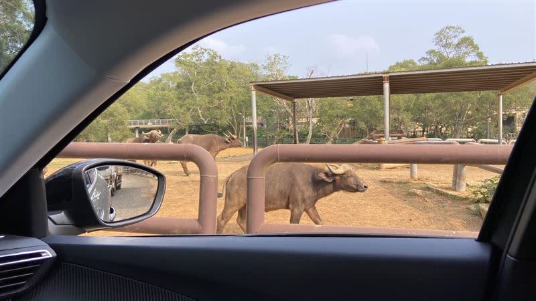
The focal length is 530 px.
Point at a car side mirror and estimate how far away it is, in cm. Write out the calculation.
Position in the image: (101, 195)
Endpoints: (47, 203), (164, 186)
Apparent span = sqrt((164 - 47)^2 + (203 - 186)^2) = 118 px
Real span: about 22.8 cm
Distance from the camera = focal length * real span / apparent span = 530 * 22.8 / 118 = 102.4 cm
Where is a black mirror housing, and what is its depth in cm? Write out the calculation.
Position in the image: (80, 201)
Endpoints: (47, 204), (164, 186)
Apparent span = sqrt((164 - 47)^2 + (204 - 186)^2) = 118 px
Real span: about 21.2 cm
Distance from the camera = focal length * real span / apparent span = 530 * 21.2 / 118 = 95.2 cm
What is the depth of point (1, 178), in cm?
83.2
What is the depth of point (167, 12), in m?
0.795
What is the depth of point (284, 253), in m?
0.993
